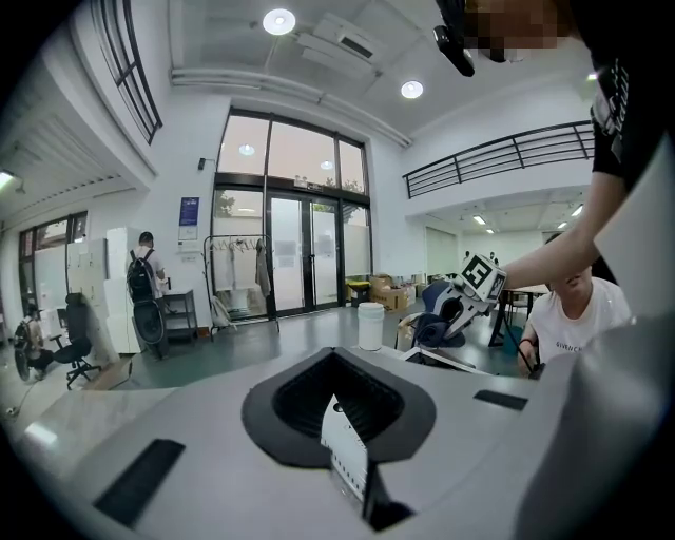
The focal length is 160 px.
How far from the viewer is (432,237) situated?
498.1 centimetres

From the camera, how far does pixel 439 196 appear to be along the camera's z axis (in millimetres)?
3259

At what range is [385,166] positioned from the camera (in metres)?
3.657

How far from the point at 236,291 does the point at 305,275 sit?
4.191ft

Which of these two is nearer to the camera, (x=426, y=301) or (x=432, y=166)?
(x=426, y=301)

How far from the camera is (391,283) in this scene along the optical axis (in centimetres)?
347.6

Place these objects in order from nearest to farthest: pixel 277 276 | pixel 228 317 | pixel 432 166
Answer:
pixel 228 317 < pixel 277 276 < pixel 432 166

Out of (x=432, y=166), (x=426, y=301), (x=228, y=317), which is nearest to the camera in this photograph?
(x=426, y=301)

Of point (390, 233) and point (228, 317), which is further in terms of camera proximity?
point (390, 233)

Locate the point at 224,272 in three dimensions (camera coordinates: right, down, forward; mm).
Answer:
(-1781, 18, 2335)

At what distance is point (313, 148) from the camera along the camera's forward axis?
300.9 cm

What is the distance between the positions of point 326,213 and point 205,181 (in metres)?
2.295

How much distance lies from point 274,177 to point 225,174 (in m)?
0.884

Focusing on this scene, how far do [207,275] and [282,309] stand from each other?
141.0cm

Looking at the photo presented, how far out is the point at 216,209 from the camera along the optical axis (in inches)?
88.15

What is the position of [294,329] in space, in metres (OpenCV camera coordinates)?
(-0.598, 0.919, 2.405)

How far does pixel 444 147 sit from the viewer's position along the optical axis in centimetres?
288.6

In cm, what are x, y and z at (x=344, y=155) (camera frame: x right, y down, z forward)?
(28.6, -284.4, 340.5)

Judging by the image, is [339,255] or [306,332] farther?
[339,255]

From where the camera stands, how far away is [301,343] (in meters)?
1.985

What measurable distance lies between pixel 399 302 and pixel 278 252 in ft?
8.364

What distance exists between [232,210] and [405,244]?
4088 millimetres

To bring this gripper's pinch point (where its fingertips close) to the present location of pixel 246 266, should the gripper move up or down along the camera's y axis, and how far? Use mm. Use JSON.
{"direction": "up", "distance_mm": 139}

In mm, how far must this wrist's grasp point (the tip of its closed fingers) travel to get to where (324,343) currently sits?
2083

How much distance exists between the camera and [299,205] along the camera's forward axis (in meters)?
2.943

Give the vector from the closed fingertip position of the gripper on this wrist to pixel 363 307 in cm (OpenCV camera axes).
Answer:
(9.1, 6.3, 39.5)

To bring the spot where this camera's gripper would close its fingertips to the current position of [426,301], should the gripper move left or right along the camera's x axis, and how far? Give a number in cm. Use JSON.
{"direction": "right", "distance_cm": 109.5}
